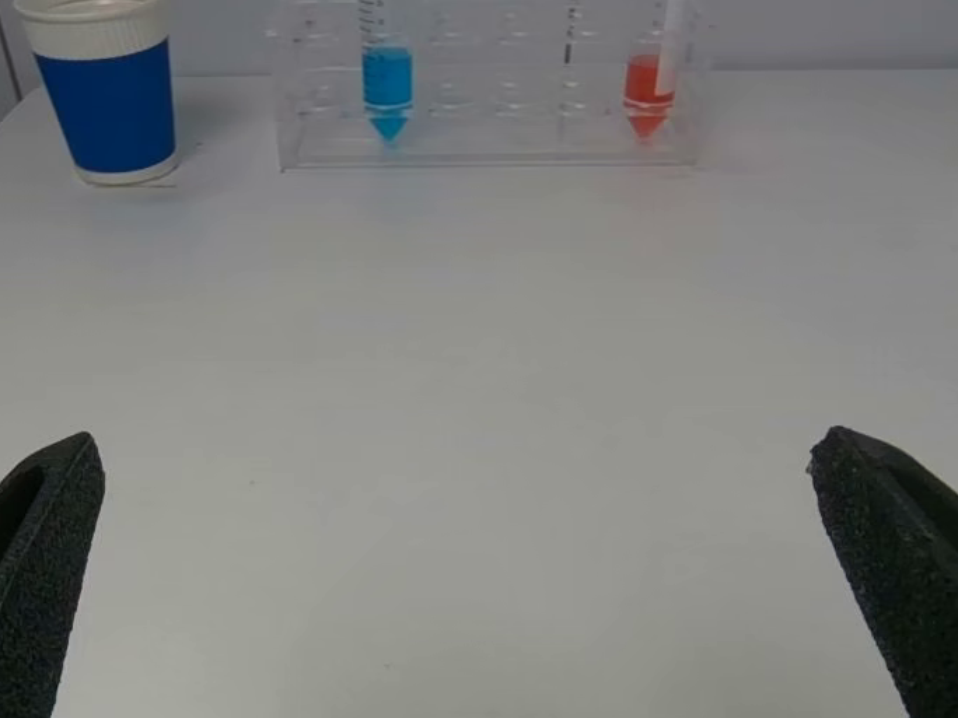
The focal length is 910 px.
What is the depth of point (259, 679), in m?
0.254
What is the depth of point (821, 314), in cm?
38.8
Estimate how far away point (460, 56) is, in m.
0.638
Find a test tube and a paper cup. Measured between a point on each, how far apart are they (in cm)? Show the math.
Test tube: pixel (384, 41), depth: about 49.9 cm
Paper cup: pixel (116, 118), depth: about 47.9 cm
Offset across the image: about 15.1 cm
Depth offset = 49.9 - 47.9 = 2.0 cm
Distance = sqrt(offset across the image^2 + depth offset^2) = sqrt(15.1^2 + 2.0^2) = 15.2 cm
